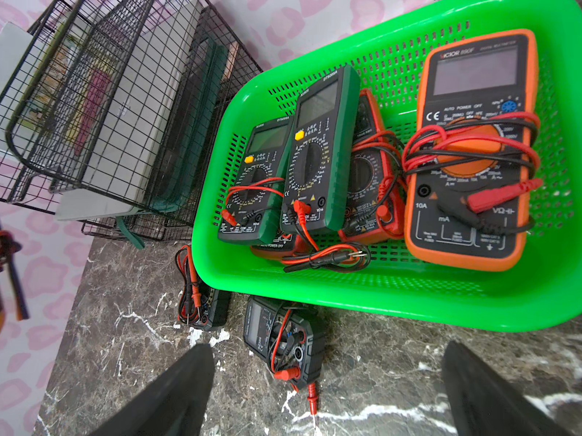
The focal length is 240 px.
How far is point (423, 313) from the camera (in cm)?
16.6
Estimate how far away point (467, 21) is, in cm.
22.8
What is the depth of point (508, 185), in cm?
16.4
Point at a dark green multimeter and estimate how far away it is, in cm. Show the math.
Location: (321, 135)
Edge pixels: (310, 232), (329, 74)
Apparent span = sqrt((329 - 310)^2 + (232 - 74)^2) = 159 px
Physical span: about 16.5 cm
Depth = focal length * physical span / apparent span = 240 * 16.5 / 159 = 24.9 cm
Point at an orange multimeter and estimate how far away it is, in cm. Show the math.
Location: (471, 161)
Edge pixels: (467, 39), (475, 269)
Apparent span = sqrt((475 - 467)^2 + (269 - 39)^2) = 230 px
Physical span: about 17.5 cm
Depth = focal length * physical span / apparent span = 240 * 17.5 / 230 = 18.3 cm
